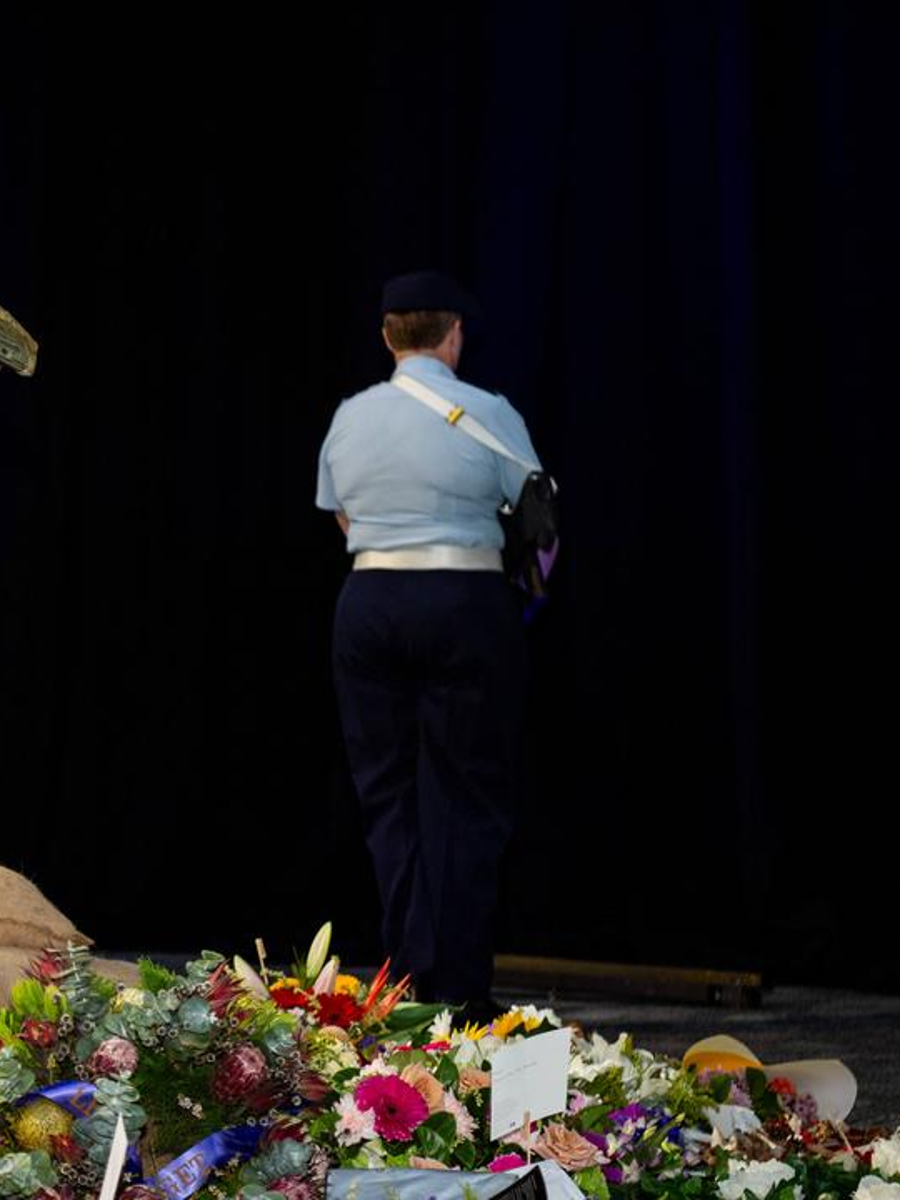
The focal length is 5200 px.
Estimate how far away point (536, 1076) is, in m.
4.91
